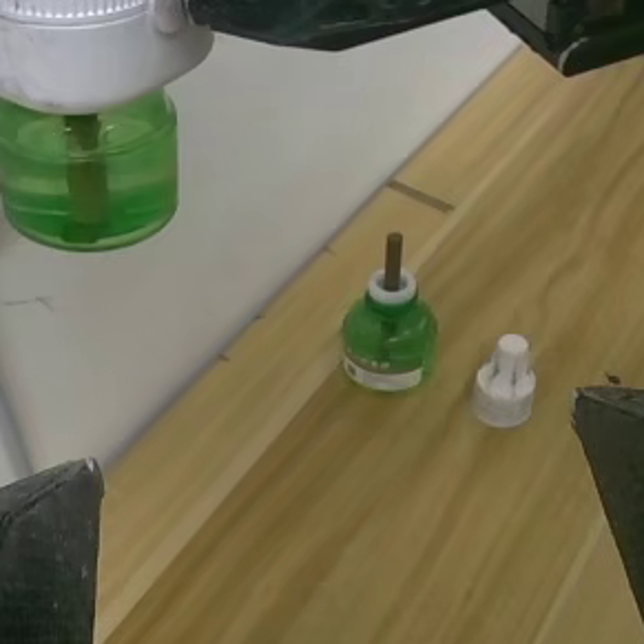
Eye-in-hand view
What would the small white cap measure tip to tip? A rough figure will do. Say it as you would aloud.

four centimetres

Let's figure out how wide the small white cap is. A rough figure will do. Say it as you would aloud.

three centimetres

